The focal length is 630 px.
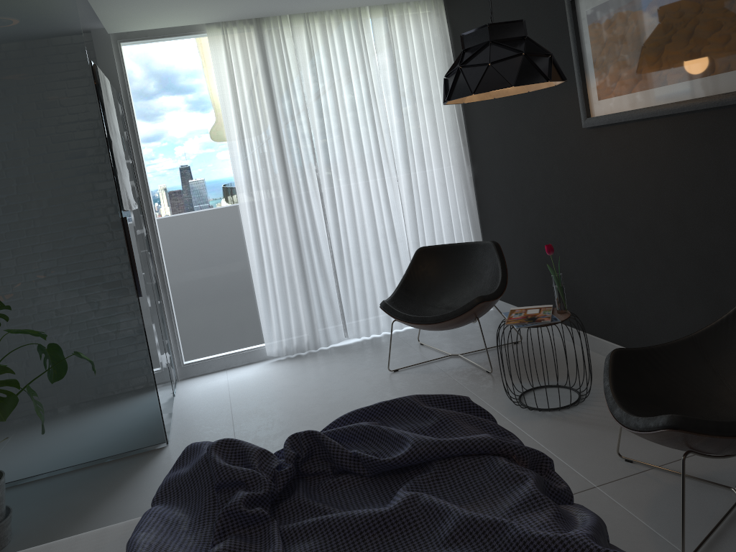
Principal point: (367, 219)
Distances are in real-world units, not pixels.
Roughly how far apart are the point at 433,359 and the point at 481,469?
2.61 m

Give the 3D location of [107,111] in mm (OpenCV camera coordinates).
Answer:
(-1432, -591, 3490)

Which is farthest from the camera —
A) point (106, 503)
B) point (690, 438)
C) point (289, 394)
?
point (289, 394)

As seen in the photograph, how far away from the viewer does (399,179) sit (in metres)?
4.91

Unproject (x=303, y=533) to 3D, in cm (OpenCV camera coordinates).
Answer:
(-15, 72, 146)

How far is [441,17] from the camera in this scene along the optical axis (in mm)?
4940

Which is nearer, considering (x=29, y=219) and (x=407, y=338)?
(x=29, y=219)

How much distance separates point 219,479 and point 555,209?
9.53ft

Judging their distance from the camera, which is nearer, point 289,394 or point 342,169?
point 289,394

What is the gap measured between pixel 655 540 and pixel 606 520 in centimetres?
18

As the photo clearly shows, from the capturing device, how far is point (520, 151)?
4.26m

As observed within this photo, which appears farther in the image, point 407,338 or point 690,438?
point 407,338

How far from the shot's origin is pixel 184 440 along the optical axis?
350 centimetres

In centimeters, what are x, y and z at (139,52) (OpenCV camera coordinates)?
(-163, -119, 452)

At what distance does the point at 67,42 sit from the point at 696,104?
301 centimetres

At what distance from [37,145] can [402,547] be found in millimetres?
2801

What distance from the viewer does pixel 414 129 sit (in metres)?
4.94

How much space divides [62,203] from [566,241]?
2.88 m

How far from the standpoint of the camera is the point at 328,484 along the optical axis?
5.40 ft

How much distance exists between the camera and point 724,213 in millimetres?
2668

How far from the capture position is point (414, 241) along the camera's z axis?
16.3 ft

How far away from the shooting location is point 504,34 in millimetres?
2964

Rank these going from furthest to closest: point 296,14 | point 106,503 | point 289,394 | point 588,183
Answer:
1. point 296,14
2. point 289,394
3. point 588,183
4. point 106,503
